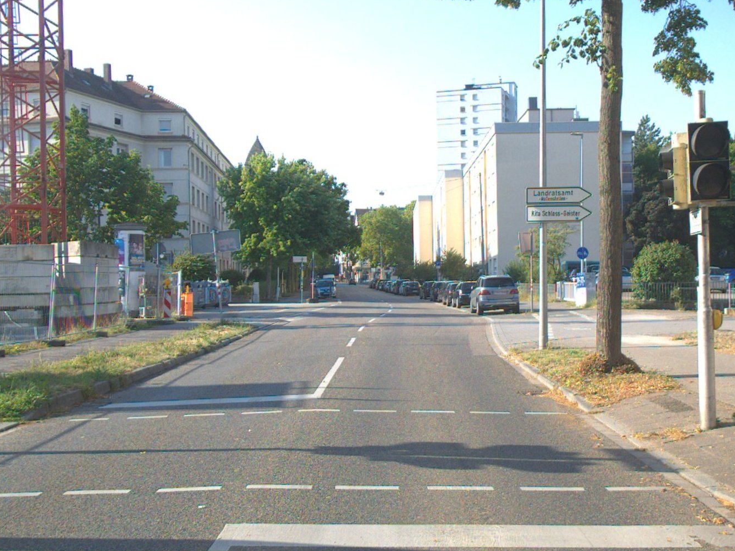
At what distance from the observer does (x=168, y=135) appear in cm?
8062

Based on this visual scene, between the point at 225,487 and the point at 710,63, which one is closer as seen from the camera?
the point at 225,487

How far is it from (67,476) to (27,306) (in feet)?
93.0

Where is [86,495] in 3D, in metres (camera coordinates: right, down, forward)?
(-2.10, 1.57, 6.76)

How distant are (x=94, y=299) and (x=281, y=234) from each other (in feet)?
118

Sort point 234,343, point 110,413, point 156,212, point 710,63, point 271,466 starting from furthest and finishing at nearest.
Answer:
point 156,212, point 234,343, point 710,63, point 110,413, point 271,466

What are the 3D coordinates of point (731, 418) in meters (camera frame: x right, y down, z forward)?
(3.74, 1.40, 8.98)

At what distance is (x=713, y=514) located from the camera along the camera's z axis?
5.88m

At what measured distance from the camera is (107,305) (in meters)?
33.5

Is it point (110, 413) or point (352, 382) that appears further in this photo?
point (352, 382)

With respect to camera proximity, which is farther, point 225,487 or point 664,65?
point 664,65

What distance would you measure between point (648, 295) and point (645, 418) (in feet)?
105

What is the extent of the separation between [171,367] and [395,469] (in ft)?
36.7

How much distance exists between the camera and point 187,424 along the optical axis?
1011 centimetres

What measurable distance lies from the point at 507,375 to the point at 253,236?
54414 mm

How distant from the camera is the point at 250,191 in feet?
220

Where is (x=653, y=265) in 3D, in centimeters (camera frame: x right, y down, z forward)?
(1277, -43, 3923)

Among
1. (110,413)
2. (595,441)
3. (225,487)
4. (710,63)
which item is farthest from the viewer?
(710,63)

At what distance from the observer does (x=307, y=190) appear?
68392 millimetres

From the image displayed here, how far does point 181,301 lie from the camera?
36.6 metres

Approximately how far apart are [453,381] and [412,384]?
79cm

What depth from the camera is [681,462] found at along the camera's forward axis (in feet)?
24.8

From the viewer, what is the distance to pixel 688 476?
7.10 metres
